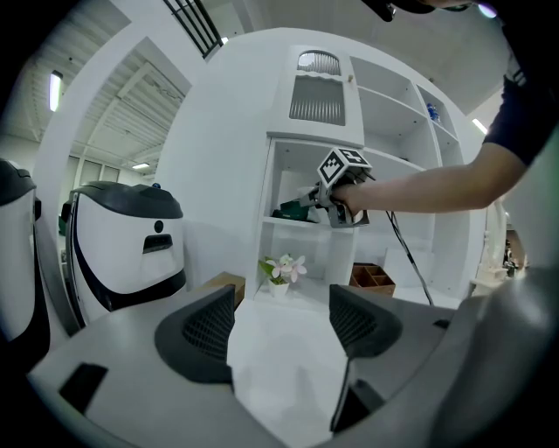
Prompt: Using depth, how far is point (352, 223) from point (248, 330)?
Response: 32.1 centimeters.

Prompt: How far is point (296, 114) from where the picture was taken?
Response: 34.0 centimeters.

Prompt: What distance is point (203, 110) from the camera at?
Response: 79.0 centimeters.

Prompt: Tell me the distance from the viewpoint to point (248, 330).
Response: 23.8 centimeters.

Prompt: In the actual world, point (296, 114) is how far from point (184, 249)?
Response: 97.9 centimeters.

